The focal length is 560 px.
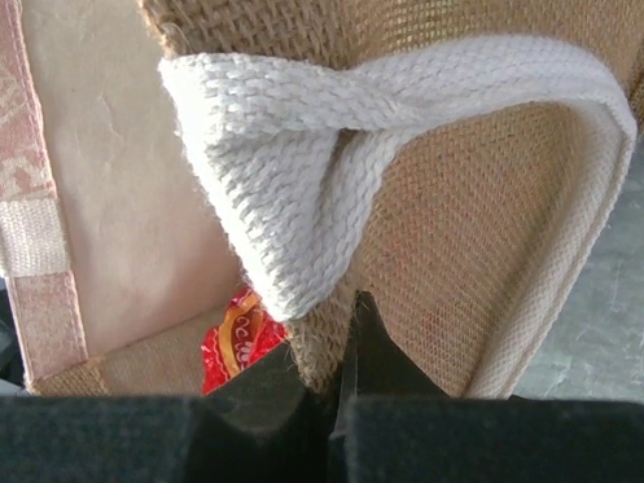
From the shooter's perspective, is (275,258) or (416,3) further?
(416,3)

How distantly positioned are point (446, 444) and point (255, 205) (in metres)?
0.054

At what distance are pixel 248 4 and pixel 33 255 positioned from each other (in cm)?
22.7

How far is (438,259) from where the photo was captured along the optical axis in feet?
0.510

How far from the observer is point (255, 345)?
272 millimetres

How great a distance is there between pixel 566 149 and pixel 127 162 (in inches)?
7.70

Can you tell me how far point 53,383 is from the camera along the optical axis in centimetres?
28.2

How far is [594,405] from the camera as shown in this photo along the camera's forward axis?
0.105 feet

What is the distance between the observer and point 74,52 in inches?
9.65

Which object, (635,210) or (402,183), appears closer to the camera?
(402,183)

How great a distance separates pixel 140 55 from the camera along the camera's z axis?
0.833 ft

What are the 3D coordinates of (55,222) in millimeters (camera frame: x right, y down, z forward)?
(-121, -9, 266)

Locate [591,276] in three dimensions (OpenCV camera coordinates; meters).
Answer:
(0.179, 0.023, 0.358)

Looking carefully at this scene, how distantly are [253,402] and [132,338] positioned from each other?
0.243 metres

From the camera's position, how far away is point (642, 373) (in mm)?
369

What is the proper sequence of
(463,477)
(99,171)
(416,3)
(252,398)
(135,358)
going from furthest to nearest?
1. (135,358)
2. (99,171)
3. (416,3)
4. (252,398)
5. (463,477)

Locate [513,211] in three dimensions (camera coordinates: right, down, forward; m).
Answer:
(0.060, -0.009, 0.170)

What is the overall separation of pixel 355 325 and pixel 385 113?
43 millimetres

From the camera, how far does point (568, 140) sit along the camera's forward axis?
165 mm

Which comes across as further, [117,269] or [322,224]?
[117,269]

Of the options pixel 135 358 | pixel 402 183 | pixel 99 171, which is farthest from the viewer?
pixel 135 358

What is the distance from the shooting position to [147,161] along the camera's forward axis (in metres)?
0.273
